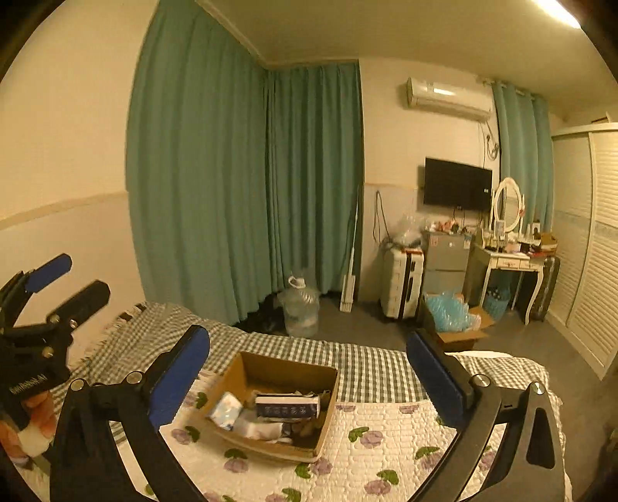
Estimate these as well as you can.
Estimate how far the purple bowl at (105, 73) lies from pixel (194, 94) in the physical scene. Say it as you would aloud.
not found
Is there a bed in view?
yes
